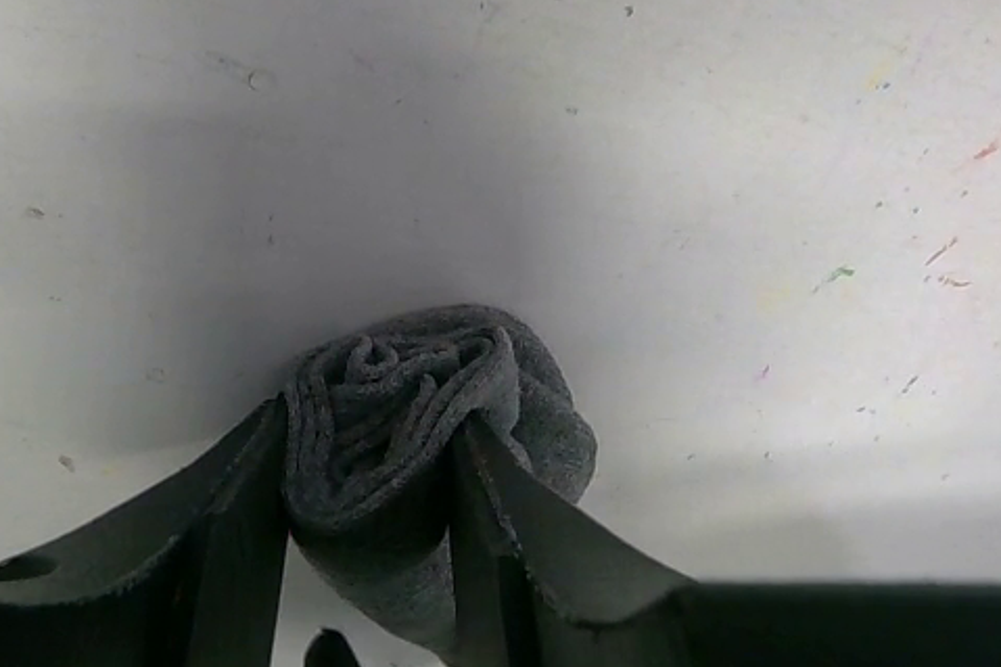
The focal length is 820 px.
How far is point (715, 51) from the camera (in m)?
0.138
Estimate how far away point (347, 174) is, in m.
0.129
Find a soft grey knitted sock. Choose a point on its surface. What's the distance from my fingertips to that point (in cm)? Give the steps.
Where the fingertips would meet: pixel (369, 420), depth ≈ 14.9 cm
Soft grey knitted sock: pixel (379, 396), depth ≈ 14.3 cm
Ahead = object depth − fingertip depth = 14.3 − 14.9 = -0.6 cm
Right of the fingertips ≈ 0.2 cm
Down from the fingertips ≈ -0.5 cm
Straight-line distance = √(ahead² + right² + down²) = √((-0.6)² + 0.2² + (-0.5)²) = 0.8 cm
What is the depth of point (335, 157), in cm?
12.6
